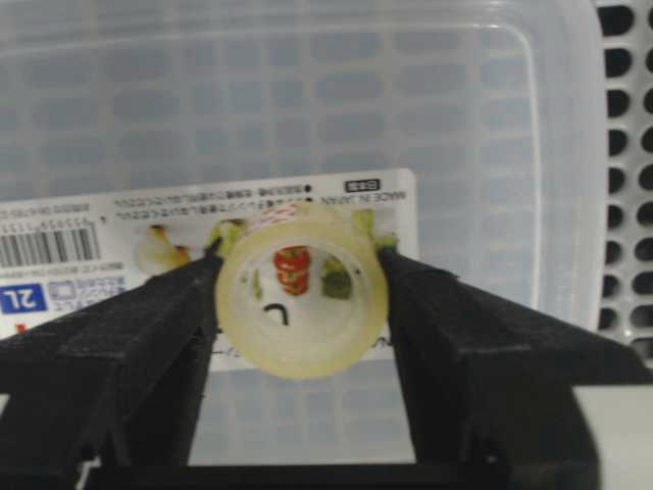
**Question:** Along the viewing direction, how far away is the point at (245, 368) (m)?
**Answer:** 0.179 metres

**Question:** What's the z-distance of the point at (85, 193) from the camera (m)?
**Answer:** 0.164 metres

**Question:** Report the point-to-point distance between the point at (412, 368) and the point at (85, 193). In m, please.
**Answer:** 0.092 metres

